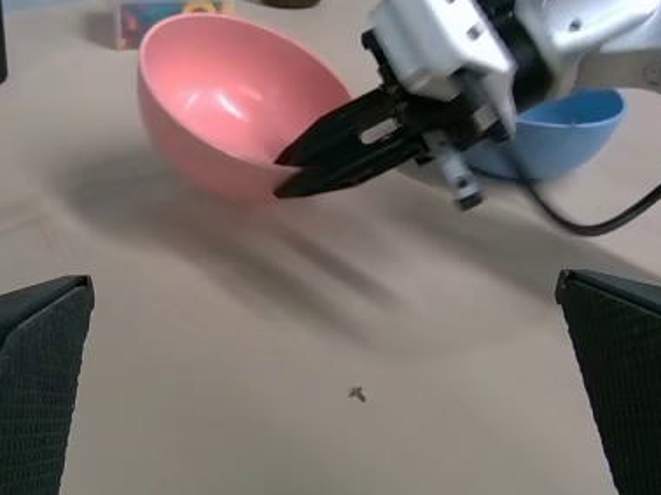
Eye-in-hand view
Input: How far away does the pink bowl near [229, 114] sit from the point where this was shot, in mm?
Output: about 418 mm
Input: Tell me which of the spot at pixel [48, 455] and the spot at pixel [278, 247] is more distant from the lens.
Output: the spot at pixel [278, 247]
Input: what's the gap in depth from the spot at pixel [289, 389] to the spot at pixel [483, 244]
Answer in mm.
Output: about 108 mm
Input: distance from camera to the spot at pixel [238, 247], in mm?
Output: about 381 mm
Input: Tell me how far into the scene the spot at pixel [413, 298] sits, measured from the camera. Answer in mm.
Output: about 358 mm
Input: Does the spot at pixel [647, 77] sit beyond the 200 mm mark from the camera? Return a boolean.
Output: true
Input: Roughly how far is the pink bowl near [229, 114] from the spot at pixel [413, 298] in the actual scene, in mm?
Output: about 160 mm
